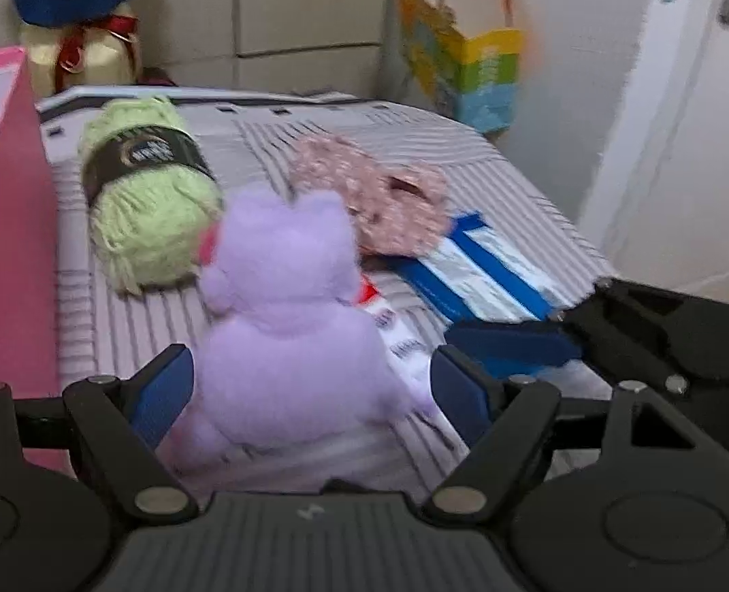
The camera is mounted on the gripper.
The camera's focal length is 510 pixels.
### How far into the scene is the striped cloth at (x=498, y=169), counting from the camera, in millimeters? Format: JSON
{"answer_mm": 416}

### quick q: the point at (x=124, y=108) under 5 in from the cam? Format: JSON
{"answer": false}

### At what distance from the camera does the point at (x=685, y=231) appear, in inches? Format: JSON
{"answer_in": 33.3}

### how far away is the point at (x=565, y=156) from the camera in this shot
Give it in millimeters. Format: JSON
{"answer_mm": 700}

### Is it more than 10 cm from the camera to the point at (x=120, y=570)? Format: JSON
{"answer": false}

